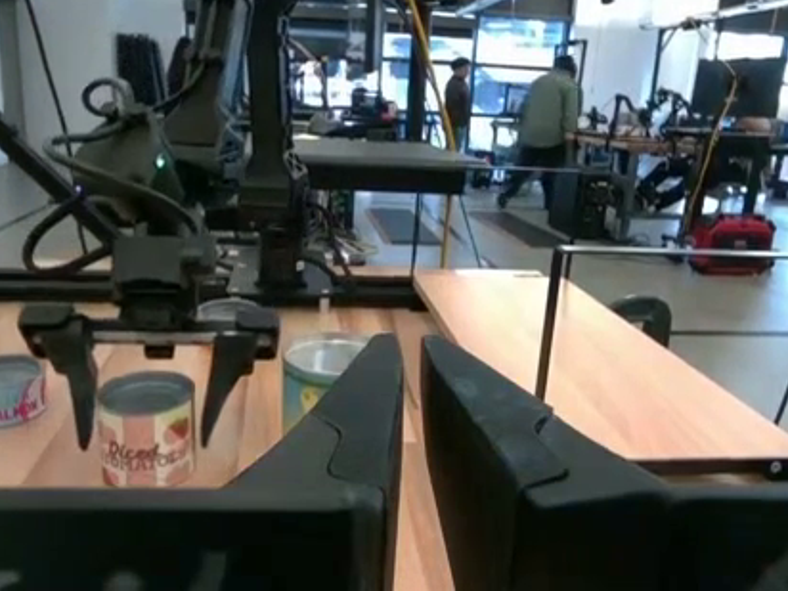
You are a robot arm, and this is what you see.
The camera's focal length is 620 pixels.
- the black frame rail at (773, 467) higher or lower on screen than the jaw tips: Lower.
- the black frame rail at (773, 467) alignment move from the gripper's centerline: Right: 0.26 m, down: 0.22 m.
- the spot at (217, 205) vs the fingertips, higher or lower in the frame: Higher.
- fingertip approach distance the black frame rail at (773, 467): 0.23 m.
